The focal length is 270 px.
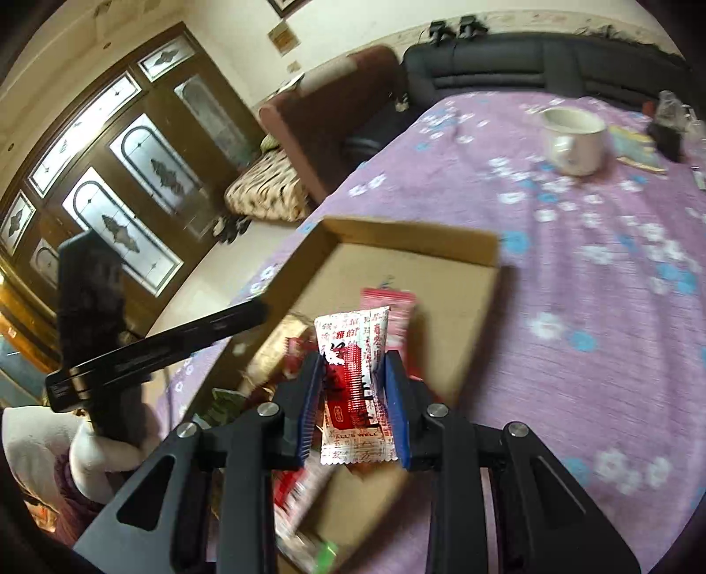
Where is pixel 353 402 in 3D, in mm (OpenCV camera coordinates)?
(1, 46, 107)

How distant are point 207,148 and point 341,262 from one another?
3.01m

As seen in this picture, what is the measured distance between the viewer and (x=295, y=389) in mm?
89

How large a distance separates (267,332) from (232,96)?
129.66 inches

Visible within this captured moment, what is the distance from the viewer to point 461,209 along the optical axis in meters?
0.26

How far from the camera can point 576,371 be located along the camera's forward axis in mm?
128

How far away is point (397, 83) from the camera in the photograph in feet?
4.01

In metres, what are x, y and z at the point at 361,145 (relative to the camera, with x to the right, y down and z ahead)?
(0.050, -0.681, 1.142)

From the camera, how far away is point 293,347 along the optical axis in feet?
0.77

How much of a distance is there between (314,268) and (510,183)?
0.24m

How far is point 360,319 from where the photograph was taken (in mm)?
123

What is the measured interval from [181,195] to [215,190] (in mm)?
405

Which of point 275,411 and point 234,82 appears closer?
point 275,411

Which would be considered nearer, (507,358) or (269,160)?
(507,358)

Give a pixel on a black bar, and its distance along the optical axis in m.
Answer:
(158, 349), 0.108 m

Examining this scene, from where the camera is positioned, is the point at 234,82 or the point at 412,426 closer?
the point at 412,426

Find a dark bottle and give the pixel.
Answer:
[665, 123]

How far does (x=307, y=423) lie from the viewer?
3.04 inches

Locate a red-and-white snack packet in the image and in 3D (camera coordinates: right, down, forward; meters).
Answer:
[355,375], at (0.002, 0.035, 0.110)

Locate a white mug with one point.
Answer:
(572, 139)

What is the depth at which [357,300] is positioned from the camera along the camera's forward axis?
25.1cm
